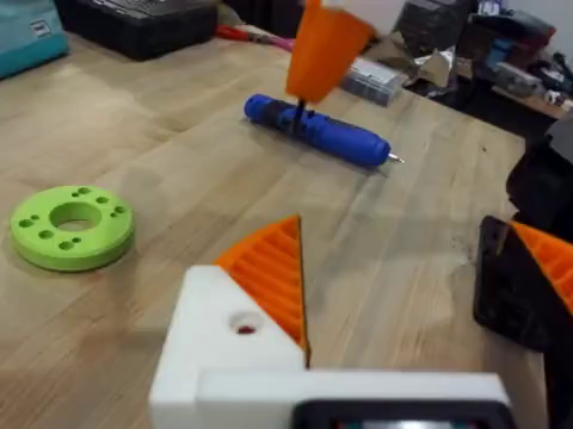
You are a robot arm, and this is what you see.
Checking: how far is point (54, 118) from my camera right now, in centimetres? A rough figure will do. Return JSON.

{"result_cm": 50}

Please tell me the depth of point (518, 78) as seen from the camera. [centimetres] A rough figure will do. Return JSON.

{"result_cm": 163}

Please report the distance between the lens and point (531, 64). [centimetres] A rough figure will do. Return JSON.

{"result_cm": 178}

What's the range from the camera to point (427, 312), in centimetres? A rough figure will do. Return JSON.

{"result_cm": 40}

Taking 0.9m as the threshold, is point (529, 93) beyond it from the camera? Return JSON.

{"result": true}

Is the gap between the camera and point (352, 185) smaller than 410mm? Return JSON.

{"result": false}

